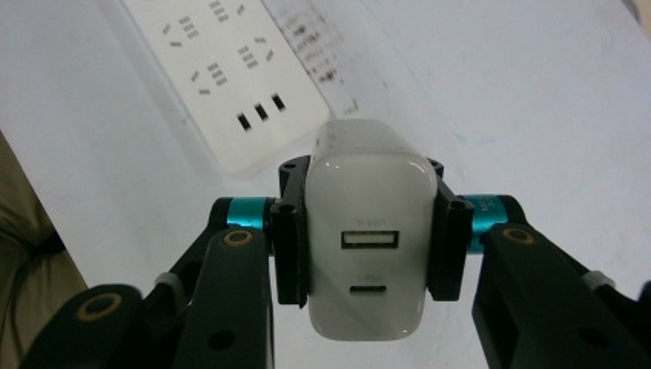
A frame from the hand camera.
> camera to the white USB charger at pixel <370, 246> distance pls
Answer in cm.
about 9 cm
> camera to the spot at pixel <118, 105> distance pls
Answer in cm.
about 26 cm
> camera to the spot at pixel <286, 345> distance pls
Answer in cm.
about 24 cm
> camera to the spot at pixel <559, 306> distance pls
Answer in cm.
about 5 cm
> camera to the spot at pixel <158, 31> distance pls
Answer in cm.
about 24 cm
> camera to the spot at pixel <442, 349> distance pls
Answer in cm.
about 25 cm
> What's the distance to the spot at pixel <538, 49> from the camera position in cm?
about 29 cm
> What's the depth to the spot at pixel <86, 160> in cm?
about 25 cm
